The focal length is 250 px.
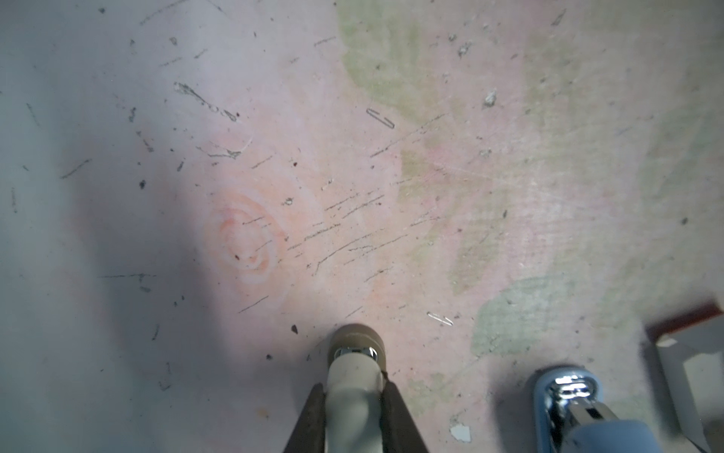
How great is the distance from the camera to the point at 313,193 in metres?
0.110

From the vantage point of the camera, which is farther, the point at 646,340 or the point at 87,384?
the point at 87,384

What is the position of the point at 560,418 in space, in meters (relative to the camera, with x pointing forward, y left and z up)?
(0.115, -0.095, -0.072)

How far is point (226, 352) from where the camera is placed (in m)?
0.132

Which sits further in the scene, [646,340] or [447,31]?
[646,340]

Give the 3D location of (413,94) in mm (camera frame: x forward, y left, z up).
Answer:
(98, -23, 55)

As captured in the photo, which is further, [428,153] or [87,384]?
[87,384]

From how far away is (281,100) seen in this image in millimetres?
102

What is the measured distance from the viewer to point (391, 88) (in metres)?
0.098

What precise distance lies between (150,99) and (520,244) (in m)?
0.165

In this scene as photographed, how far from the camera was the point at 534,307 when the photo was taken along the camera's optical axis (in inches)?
4.52

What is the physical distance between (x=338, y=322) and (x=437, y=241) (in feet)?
0.190

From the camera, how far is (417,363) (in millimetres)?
126

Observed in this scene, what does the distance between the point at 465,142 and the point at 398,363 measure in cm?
9.8

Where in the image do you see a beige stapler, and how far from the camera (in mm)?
(355, 341), 118 mm

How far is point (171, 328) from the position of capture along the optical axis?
131mm

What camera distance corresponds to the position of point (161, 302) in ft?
0.419

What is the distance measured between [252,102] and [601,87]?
13.2cm
